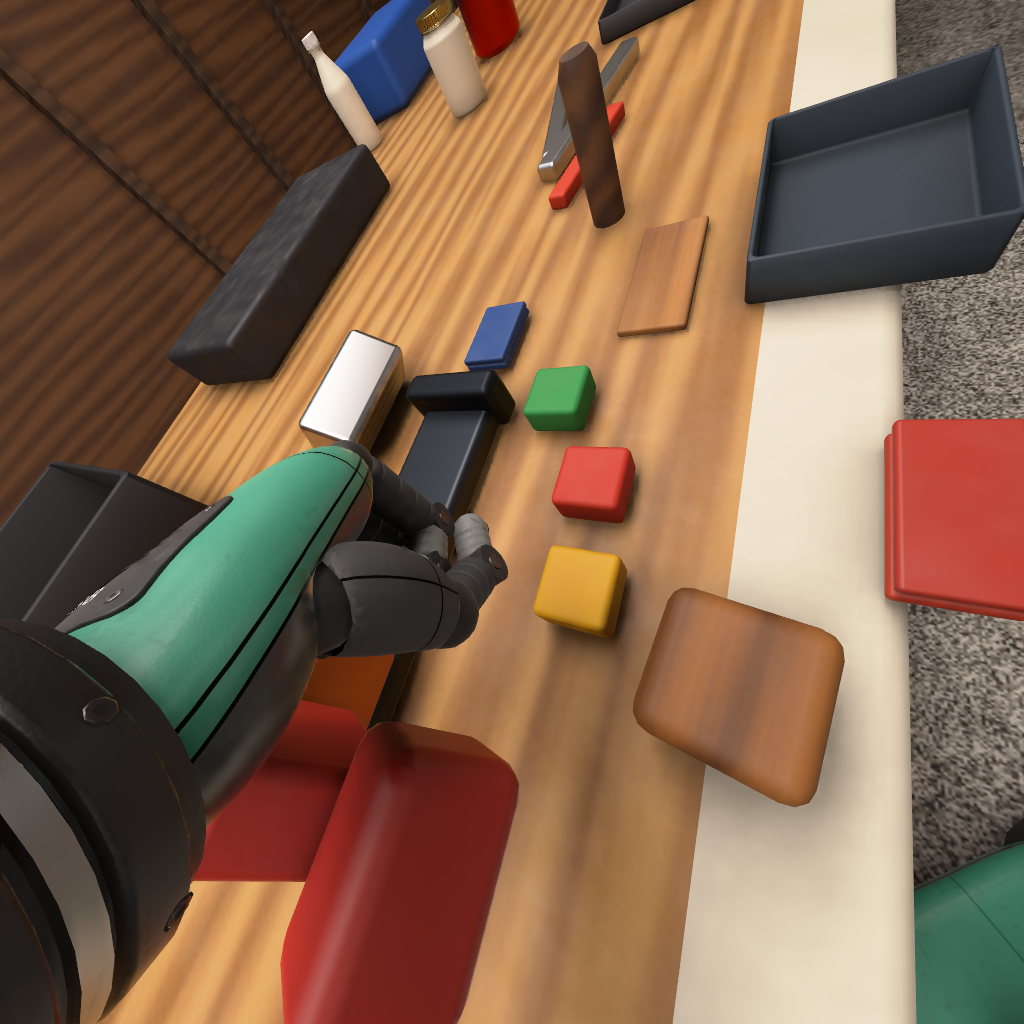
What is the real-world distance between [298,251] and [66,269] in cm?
130.8

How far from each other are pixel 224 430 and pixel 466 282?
1.500 ft

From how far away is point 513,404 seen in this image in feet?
1.239

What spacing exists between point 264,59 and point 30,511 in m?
2.268

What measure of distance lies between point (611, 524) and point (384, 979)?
246mm

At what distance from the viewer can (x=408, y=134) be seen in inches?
36.02

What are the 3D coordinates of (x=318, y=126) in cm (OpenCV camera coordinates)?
(-93.6, -186.5, 193.2)

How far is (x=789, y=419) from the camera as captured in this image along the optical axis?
0.892ft

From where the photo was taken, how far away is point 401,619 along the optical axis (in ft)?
0.328

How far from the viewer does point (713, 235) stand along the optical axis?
37.5cm

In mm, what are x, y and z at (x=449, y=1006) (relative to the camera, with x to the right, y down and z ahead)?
(-17, 132, 106)

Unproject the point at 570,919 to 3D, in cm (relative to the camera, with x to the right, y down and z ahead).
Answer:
(3.1, 21.3, 20.9)

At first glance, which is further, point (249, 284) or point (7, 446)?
point (7, 446)

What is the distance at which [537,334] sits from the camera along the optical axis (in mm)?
421

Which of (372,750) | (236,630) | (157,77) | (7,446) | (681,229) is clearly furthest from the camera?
(157,77)

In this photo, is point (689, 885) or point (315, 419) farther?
point (315, 419)

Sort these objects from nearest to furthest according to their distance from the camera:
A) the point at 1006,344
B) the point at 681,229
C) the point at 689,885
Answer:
the point at 689,885 → the point at 681,229 → the point at 1006,344

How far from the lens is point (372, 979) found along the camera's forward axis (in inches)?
3.85

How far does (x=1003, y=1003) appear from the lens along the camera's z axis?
0.517 metres

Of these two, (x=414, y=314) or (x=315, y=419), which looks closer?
(x=315, y=419)

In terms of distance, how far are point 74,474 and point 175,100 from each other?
1.793m

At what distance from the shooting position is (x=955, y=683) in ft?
2.742

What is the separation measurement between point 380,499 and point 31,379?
1883mm
